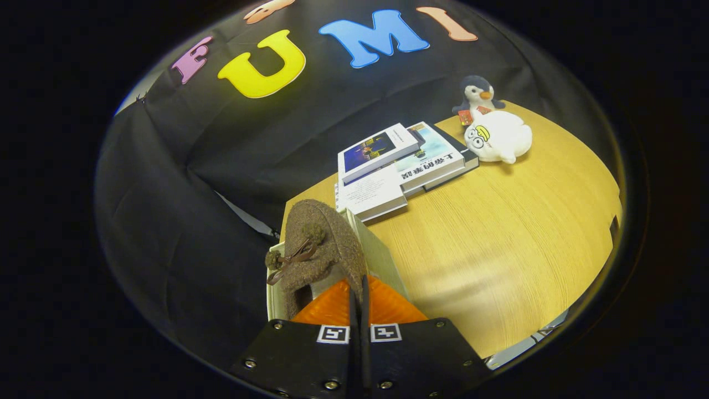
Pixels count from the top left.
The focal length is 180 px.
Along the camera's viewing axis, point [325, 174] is 79.4 cm out.
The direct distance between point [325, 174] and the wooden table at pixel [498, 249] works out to 72.5 cm.
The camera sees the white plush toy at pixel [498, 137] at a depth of 30.2 cm.
